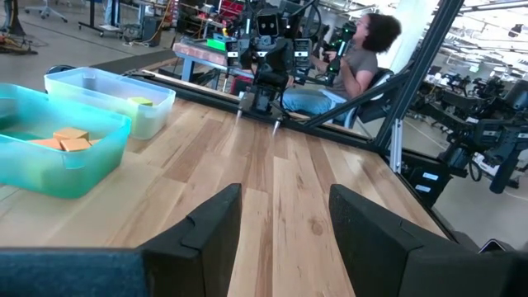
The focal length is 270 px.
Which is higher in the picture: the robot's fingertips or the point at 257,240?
The robot's fingertips.
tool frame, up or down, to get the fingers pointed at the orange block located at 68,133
down
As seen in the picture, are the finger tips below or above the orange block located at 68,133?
Below.
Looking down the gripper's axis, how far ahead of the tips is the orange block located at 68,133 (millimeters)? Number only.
252
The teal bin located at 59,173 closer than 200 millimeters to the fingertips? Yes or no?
No.
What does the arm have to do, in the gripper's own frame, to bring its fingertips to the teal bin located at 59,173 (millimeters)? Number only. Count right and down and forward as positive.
(-230, 64, 159)
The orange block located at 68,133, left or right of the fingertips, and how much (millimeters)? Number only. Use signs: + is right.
-281
